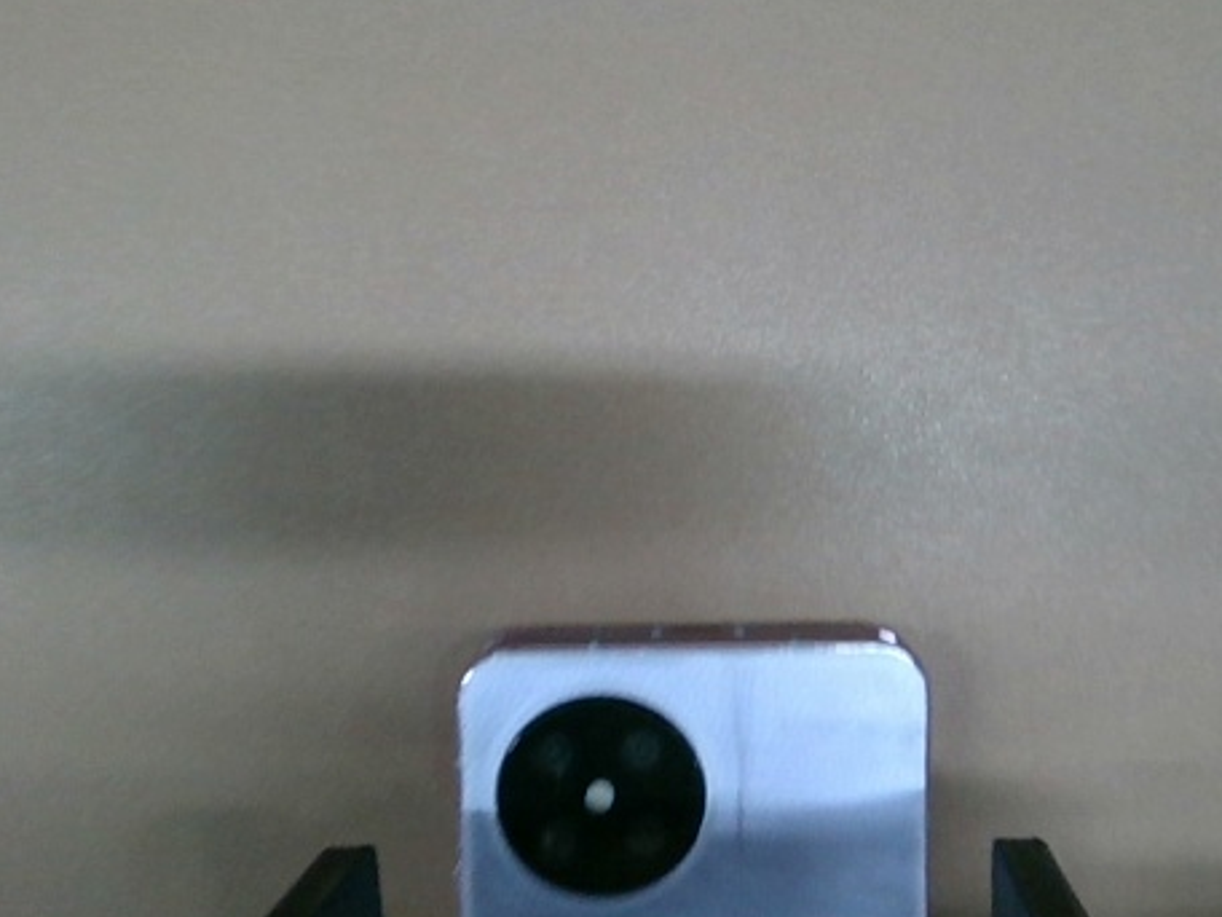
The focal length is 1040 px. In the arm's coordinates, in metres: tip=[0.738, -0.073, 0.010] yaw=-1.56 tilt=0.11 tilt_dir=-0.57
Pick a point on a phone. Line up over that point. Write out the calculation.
Phone: pixel (692, 824)
Where the gripper would land: (688, 859)
Error right in the picture ≈ 0.001 m
Error up in the picture ≈ 0.006 m
Picture right, in the arm's axes = (cos(yaw), sin(yaw)) = (cos(-1.56), sin(-1.56)) = (0.011, -1.000)
Picture up, in the arm's axes = (-sin(yaw), cos(yaw)) = (1.000, 0.011)
Move = error right × picture right + error up × picture up = 0.001 × (0.011, -1.000) + 0.006 × (1.000, 0.011) = (0.006, -0.001) m
Goal = tip + move = (0.738, -0.073) + (0.006, -0.001) = (0.744, -0.074) m
Length of the move = √(0.006² + (-0.001)²) = 0.006 m
Lined up before moving (within 0.02 m)? 0.006 < 0.02, so yes
